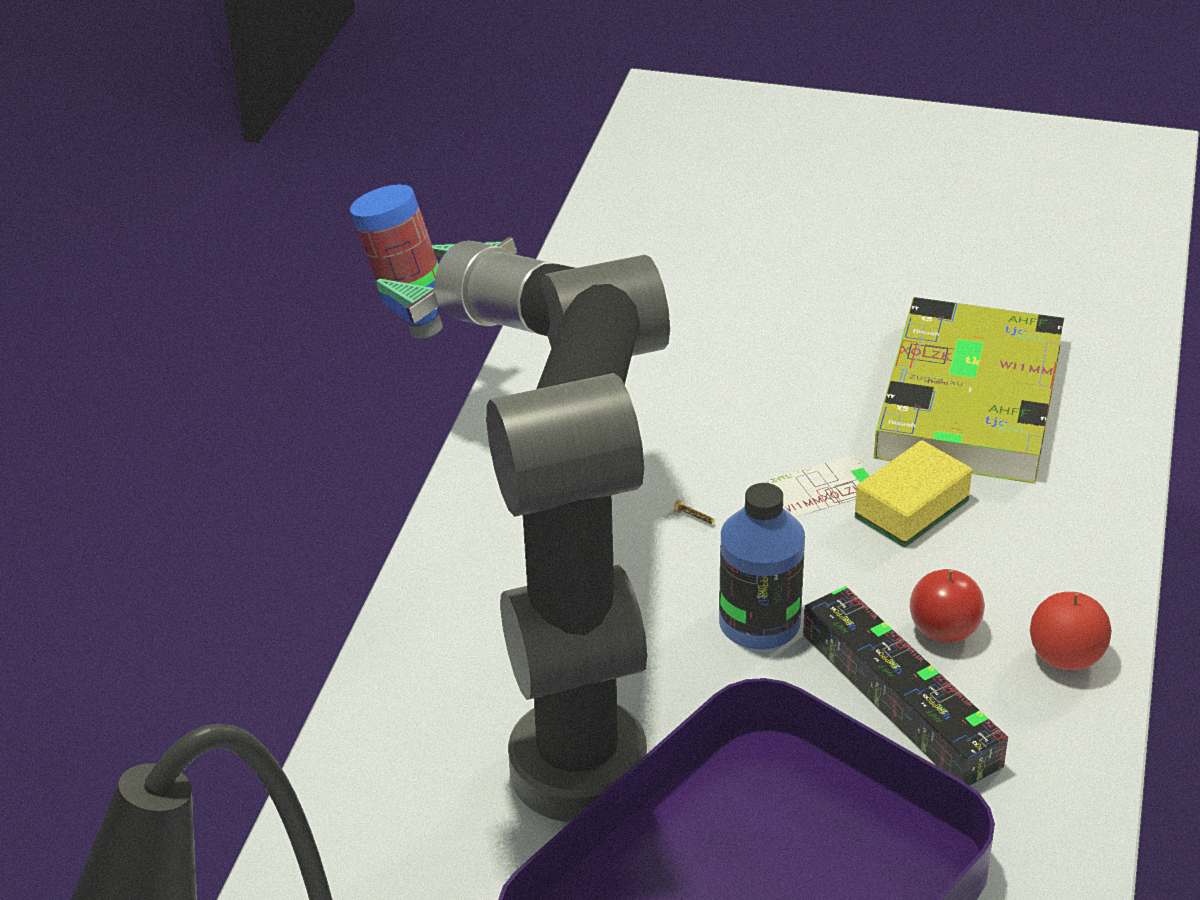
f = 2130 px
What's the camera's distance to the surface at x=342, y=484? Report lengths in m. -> About 3.36 metres.
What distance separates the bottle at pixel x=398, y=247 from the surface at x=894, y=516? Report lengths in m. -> About 0.49 metres.
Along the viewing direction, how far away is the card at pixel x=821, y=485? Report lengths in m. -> About 1.87 metres.
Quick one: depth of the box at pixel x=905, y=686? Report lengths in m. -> About 1.63 metres.
